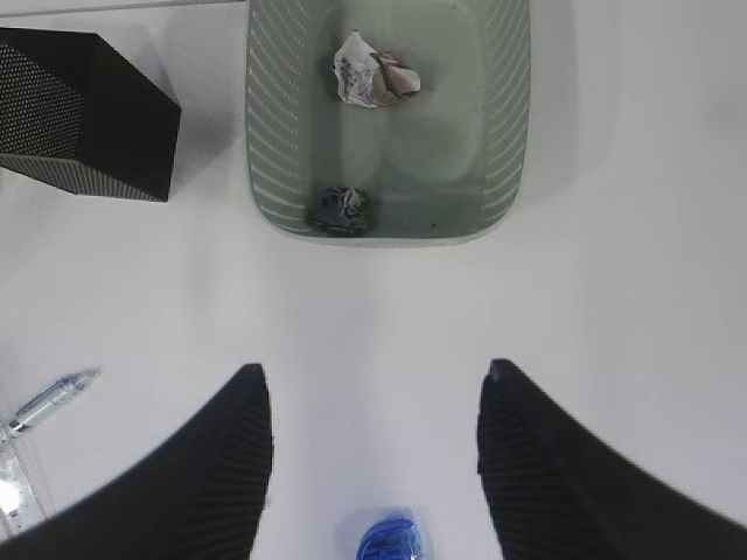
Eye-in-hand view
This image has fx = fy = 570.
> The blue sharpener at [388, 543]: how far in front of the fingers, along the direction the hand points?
~15.1 cm
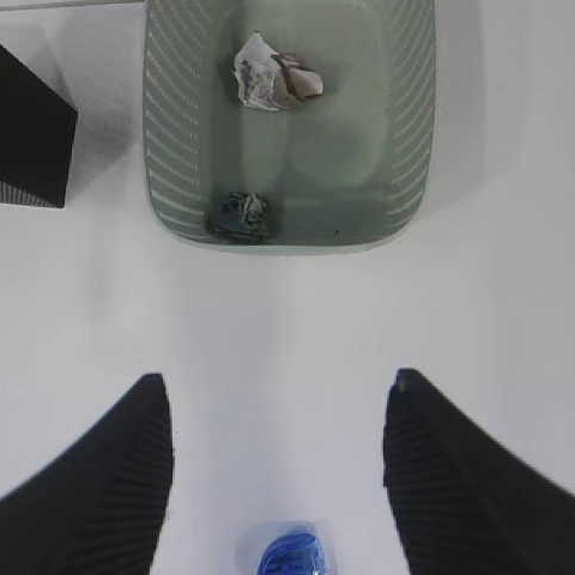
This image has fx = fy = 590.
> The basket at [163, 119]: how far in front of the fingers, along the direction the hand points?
~25.4 cm
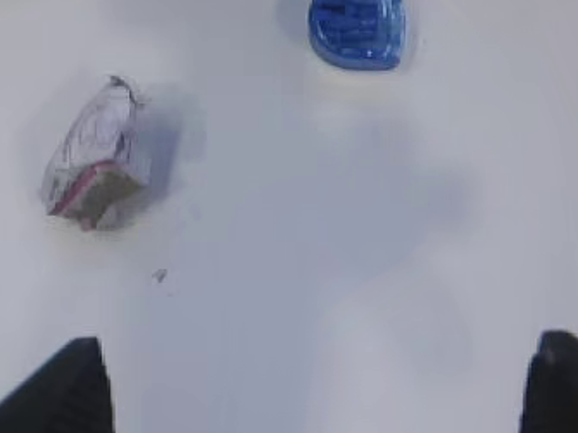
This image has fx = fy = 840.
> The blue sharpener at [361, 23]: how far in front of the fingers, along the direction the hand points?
~23.9 cm
